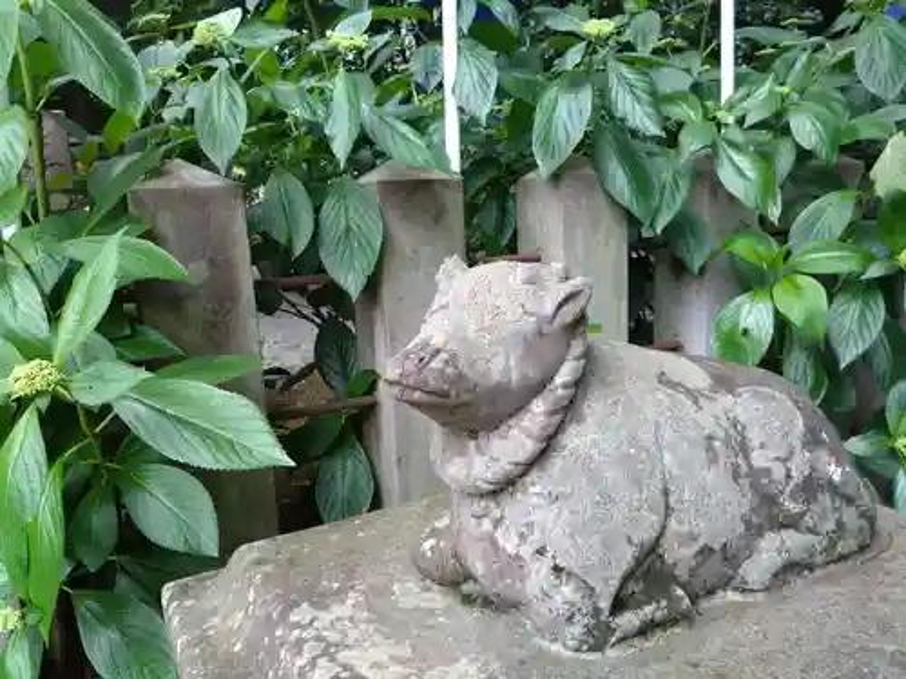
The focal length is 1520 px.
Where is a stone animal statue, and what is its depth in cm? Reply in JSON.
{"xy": [613, 464], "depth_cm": 117.1}
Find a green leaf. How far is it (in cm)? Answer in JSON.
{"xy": [200, 424], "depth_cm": 129.0}
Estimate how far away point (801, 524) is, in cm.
126.6
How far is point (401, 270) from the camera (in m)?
1.609
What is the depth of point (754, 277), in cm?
173.0
